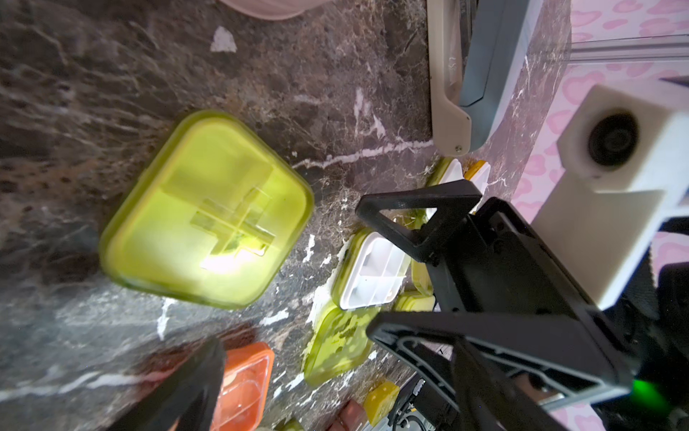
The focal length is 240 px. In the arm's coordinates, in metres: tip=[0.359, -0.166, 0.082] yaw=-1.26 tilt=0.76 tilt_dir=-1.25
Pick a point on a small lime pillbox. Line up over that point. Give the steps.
Small lime pillbox: at (208, 213)
Where the gripper would land: (271, 284)
Offset right in the picture ≈ -0.021 m
Offset up in the picture ≈ 0.046 m
Picture right, in the arm's axes = (cos(yaw), sin(yaw)) = (cos(-1.26), sin(-1.26)) = (0.306, -0.952)
Picture up, in the arm's axes = (-sin(yaw), cos(yaw)) = (0.952, 0.306)
Move = offset right × picture right + offset up × picture up = -0.021 × (0.306, -0.952) + 0.046 × (0.952, 0.306) = (0.037, 0.034) m
Goal = tip + move = (0.359, -0.166) + (0.037, 0.034) = (0.396, -0.132) m
Length of the move = √(0.037² + 0.034²) = 0.050 m
Lined up before the move (within 0.02 m)? 0.050 ≥ 0.02, so no
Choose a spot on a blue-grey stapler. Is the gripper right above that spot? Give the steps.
Blue-grey stapler: at (481, 67)
Where the gripper would land: (271, 284)
Offset right in the picture ≈ 0.167 m
Offset up in the picture ≈ 0.099 m
Picture right, in the arm's axes = (cos(yaw), sin(yaw)) = (cos(-1.26), sin(-1.26)) = (0.306, -0.952)
Picture up, in the arm's axes = (-sin(yaw), cos(yaw)) = (0.952, 0.306)
Move = offset right × picture right + offset up × picture up = 0.167 × (0.306, -0.952) + 0.099 × (0.952, 0.306) = (0.145, -0.129) m
Goal = tip + move = (0.359, -0.166) + (0.145, -0.129) = (0.504, -0.295) m
Length of the move = √(0.145² + (-0.129)²) = 0.194 m
Lined up (within 0.02 m)? 0.194 ≥ 0.02, so no
